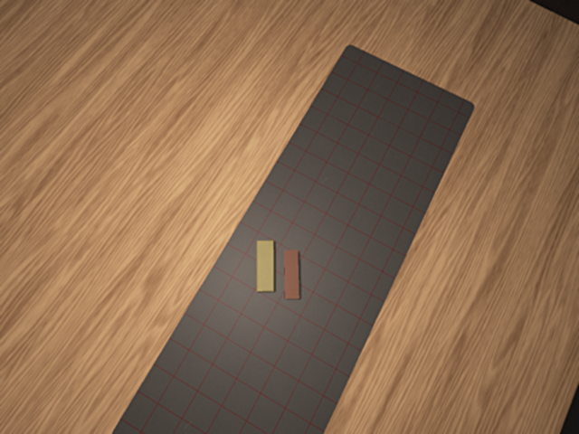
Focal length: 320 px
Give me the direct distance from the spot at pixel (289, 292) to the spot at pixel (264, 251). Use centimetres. 6 cm
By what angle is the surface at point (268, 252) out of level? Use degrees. 1 deg
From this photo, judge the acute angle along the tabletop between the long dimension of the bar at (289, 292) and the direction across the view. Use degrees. 89 deg
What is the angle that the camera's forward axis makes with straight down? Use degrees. 14 deg
